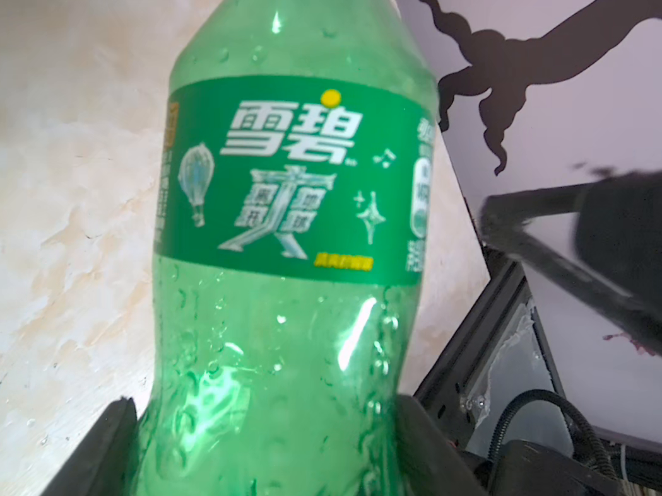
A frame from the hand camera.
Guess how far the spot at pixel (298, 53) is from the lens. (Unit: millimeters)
Roughly 68 mm.

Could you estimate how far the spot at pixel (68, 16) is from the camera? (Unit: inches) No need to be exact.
Roughly 9 in.

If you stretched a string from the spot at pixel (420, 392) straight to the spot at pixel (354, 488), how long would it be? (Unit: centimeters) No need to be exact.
Roughly 41 cm.

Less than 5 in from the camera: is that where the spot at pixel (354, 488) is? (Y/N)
Y.

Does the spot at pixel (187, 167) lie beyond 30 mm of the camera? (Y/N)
Y.

